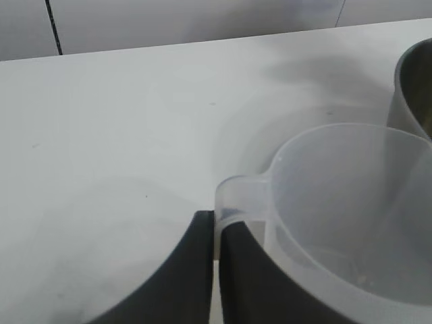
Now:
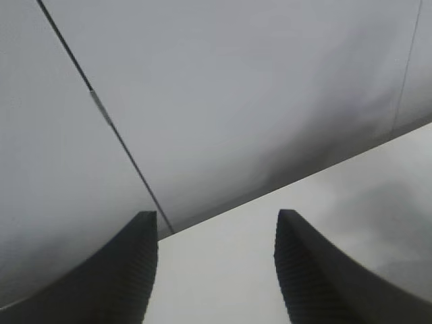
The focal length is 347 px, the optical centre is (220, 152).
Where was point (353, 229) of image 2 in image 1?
[287, 75]
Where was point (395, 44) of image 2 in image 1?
out of view
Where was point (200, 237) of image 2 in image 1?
[99, 58]
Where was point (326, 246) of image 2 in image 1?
on the gripper
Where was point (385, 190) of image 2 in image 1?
[323, 53]
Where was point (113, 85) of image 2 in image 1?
out of view
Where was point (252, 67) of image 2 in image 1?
out of view
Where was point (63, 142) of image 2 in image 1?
out of view
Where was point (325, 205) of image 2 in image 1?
[258, 55]
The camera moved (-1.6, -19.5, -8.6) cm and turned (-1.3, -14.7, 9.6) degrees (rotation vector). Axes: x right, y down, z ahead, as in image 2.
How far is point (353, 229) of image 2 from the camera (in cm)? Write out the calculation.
Match in image 1: (287, 75)
Lens distortion: small
Corrected for the turn = (287, 75) rotated by (1.3, 14.7, -9.6) degrees = (370, 41)
Parallax in y = 41 - 229 = -188 px
Pixels from centre = 41 - 152 = -111 px
Depth = (focal length × move down - pixels from centre × move ahead) / parallax = (347 × (-19.5) - (-111) × (-8.6)) / (-188) = (-6766.5 - 954.6) / (-188) = -7721.1 / (-188) = 41.1 cm
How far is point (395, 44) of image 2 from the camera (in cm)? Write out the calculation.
Match in image 1: out of view, so can't triangulate
Depth ≈ 45.1 cm
